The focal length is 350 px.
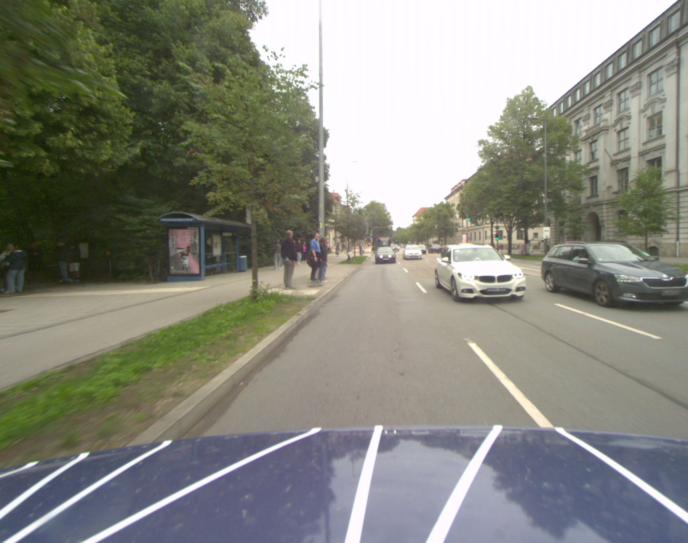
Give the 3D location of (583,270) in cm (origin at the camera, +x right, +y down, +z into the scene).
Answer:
(591, -2, 808)

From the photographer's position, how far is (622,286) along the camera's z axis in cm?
747

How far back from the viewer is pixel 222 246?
18818mm

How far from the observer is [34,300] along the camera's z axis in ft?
37.2

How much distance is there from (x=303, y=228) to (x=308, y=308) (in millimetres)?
24209

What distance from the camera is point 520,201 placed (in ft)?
117

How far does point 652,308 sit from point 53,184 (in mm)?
22838

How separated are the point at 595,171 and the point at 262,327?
46.0 meters

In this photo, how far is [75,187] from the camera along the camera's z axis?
17610mm

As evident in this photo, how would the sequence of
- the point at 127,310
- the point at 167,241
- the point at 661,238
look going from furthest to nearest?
the point at 661,238
the point at 167,241
the point at 127,310

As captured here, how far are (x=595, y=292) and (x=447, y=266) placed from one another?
3749 millimetres

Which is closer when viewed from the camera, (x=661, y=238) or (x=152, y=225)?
(x=152, y=225)

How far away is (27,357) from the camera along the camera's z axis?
5141 millimetres

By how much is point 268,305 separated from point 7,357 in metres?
4.19

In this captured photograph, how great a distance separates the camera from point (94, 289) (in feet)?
45.4

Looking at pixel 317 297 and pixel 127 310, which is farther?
pixel 317 297

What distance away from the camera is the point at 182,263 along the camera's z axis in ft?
46.5

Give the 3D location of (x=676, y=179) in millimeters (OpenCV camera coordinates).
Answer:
(28691, -7905, 26996)

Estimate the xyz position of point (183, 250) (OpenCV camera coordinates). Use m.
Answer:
(-6.01, -0.86, 14.16)

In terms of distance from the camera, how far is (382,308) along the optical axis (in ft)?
27.6

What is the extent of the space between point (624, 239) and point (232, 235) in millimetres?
38666

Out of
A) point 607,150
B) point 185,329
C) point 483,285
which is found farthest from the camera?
point 607,150

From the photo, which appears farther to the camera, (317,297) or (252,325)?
(317,297)
